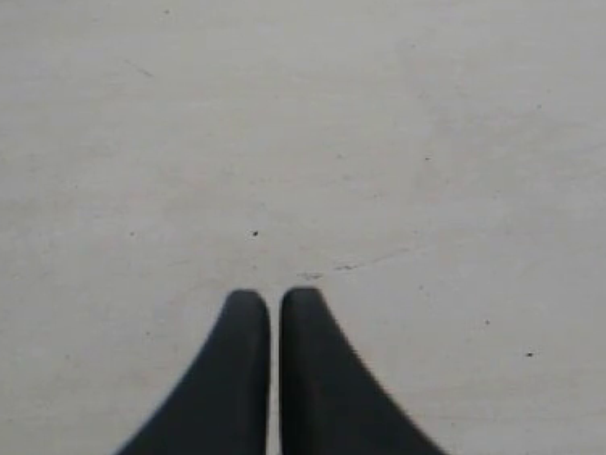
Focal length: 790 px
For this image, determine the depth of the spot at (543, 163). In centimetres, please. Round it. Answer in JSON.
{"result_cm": 40}
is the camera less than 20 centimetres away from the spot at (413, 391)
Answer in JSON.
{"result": false}
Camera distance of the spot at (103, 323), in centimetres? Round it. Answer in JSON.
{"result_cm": 34}
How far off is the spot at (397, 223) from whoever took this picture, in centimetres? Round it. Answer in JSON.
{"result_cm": 37}
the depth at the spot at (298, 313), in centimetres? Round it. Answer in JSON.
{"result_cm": 11}
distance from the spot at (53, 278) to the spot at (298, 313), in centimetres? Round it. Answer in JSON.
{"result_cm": 27}
